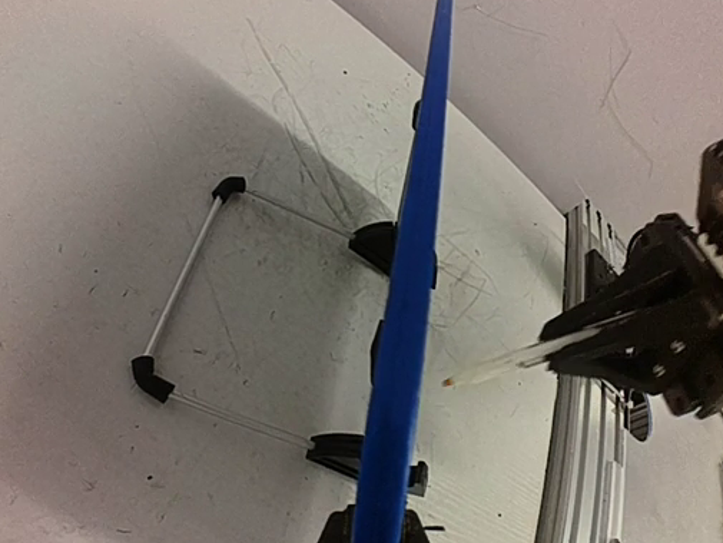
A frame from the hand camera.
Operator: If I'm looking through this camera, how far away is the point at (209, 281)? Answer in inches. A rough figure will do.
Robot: Somewhere near 11 in.
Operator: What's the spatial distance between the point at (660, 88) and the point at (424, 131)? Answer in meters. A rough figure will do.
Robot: About 0.62 m apart.
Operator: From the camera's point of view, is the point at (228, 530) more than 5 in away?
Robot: Yes.
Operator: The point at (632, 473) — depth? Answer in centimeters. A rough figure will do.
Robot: Approximately 43 cm.
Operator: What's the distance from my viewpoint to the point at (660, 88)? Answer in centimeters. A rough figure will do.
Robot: Maybe 53 cm.
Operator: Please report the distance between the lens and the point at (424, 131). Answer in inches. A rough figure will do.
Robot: Somewhere near 4 in.
